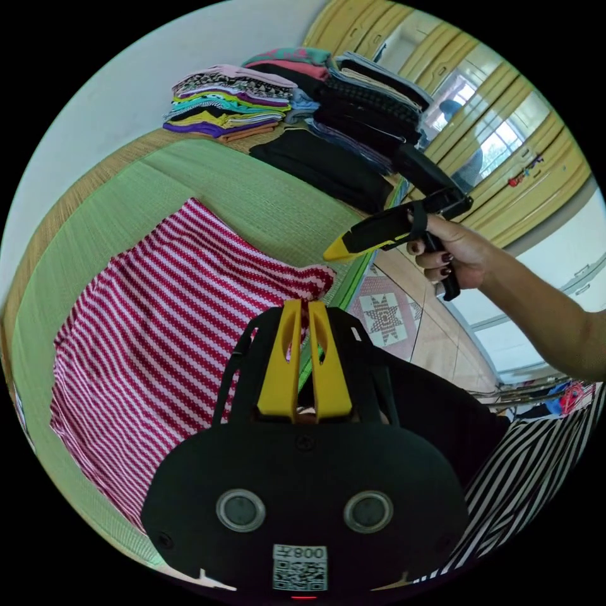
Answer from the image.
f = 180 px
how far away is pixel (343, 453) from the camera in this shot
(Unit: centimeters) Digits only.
4.4
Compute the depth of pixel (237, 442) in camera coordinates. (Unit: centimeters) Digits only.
4.5
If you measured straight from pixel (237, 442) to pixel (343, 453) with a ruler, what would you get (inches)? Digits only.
1.3
